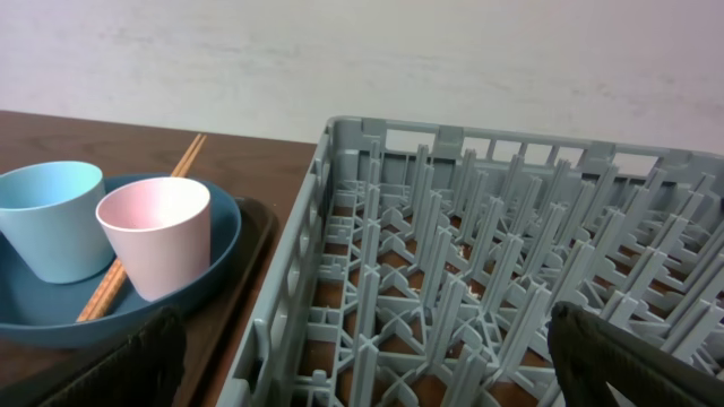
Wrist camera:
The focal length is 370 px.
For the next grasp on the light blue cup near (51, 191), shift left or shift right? Left
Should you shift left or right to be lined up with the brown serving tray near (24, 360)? Left
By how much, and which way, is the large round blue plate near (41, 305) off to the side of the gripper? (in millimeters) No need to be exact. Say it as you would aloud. Left: two hundred fifty-one millimetres
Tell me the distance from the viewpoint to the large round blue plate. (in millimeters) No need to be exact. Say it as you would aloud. Two hundred eighty-six millimetres
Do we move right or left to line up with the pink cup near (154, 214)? Left
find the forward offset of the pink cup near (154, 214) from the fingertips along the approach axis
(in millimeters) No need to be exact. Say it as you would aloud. One hundred ninety-nine millimetres
